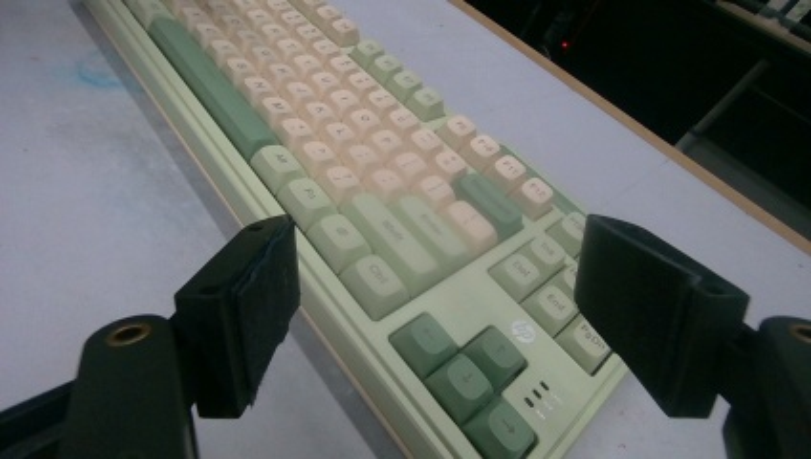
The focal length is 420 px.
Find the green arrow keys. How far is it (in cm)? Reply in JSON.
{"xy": [469, 373], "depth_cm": 13.9}
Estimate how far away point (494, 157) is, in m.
0.22
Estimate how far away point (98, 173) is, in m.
0.18
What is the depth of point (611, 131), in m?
0.40
